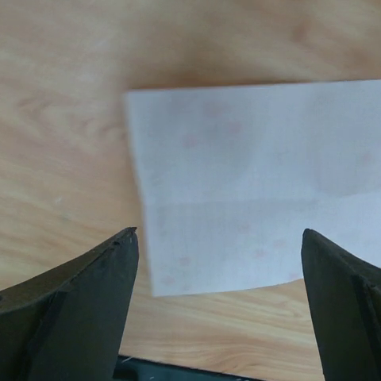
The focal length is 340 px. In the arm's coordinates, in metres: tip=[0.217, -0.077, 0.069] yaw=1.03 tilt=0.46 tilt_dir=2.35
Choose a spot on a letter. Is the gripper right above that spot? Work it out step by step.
Letter: pixel (300, 166)
Spot straight below the gripper: (206, 177)
Error right in the image ≈ 0.058 m
Error up in the image ≈ 0.004 m
Image right, in the arm's axes = (cos(yaw), sin(yaw)) = (cos(1.03), sin(1.03)) = (0.515, 0.857)
Image up, in the arm's axes = (-sin(yaw), cos(yaw)) = (-0.857, 0.515)
Move = error right × image right + error up × image up = 0.058 × (0.515, 0.857) + 0.004 × (-0.857, 0.515) = (0.026, 0.052) m
Goal = tip + move = (0.217, -0.077) + (0.026, 0.052) = (0.243, -0.025) m
Length of the move = √(0.026² + 0.052²) = 0.058 m
Lined up (within 0.02 m)? 0.058 ≥ 0.02, so no
